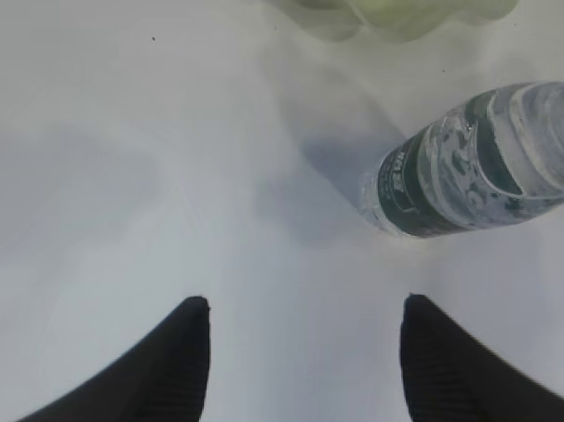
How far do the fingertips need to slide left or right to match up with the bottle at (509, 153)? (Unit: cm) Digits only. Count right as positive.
7.5
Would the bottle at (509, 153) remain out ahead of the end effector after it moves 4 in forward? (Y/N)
N
